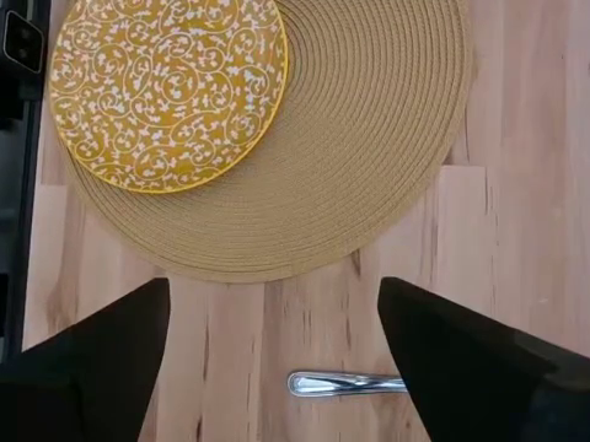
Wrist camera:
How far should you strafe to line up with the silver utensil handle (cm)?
Estimate: 4.9 centimeters right.

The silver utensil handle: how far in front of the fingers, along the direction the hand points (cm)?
About 15.8 centimeters along the axis.

